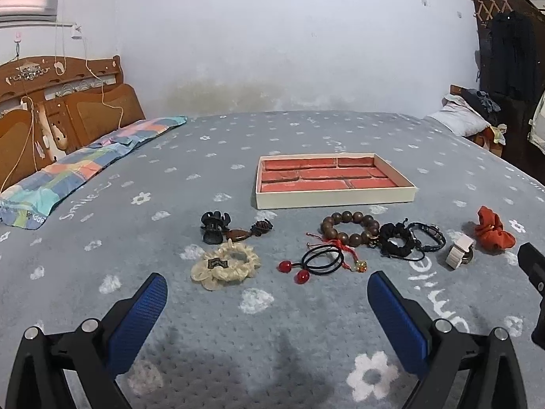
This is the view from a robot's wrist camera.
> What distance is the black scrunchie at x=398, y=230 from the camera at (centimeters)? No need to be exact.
From the lens, the black scrunchie at x=398, y=230 is about 33 cm away.
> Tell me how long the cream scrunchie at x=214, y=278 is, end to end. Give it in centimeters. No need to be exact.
In the real world, the longest dimension of the cream scrunchie at x=214, y=278 is about 9 cm.
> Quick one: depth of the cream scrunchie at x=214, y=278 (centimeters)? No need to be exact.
The distance from the camera to the cream scrunchie at x=214, y=278 is 28 cm.
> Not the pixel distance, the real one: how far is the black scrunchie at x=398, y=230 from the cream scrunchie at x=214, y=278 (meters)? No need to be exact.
The black scrunchie at x=398, y=230 and the cream scrunchie at x=214, y=278 sit about 0.28 m from each other.
